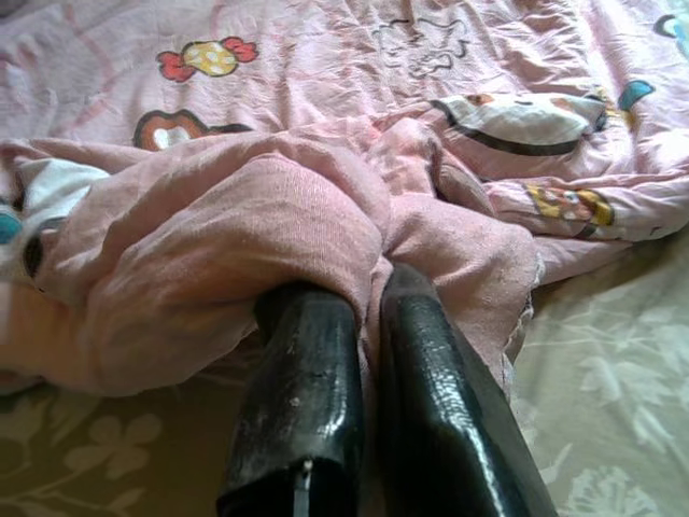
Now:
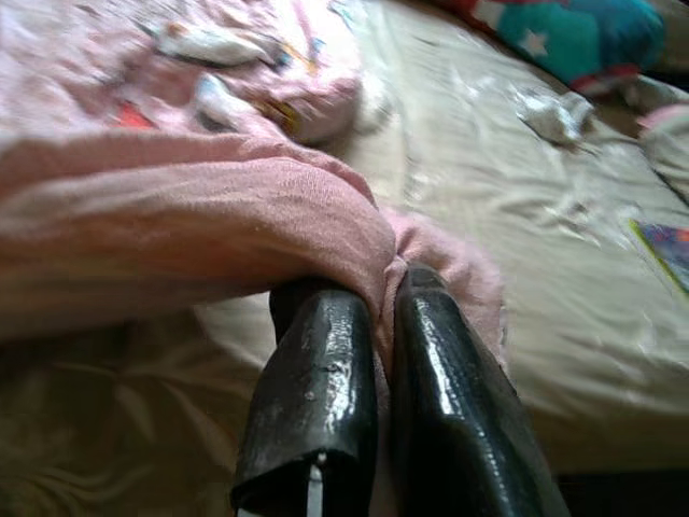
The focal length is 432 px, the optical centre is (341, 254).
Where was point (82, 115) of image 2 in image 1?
hidden
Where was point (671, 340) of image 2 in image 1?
out of view
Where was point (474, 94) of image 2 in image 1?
out of view
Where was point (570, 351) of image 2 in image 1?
out of view
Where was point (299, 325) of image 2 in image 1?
on the gripper
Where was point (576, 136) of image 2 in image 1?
out of view
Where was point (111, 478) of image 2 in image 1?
out of view
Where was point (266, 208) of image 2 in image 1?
moved
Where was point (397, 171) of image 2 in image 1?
out of view
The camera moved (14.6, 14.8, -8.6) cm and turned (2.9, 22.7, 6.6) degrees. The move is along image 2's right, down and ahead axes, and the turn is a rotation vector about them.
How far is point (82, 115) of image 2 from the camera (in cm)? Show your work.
Match in image 1: hidden, so can't triangulate
Depth ~ 39.2 cm
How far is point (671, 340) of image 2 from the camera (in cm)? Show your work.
Match in image 1: out of view, so can't triangulate
Depth ~ 54.0 cm
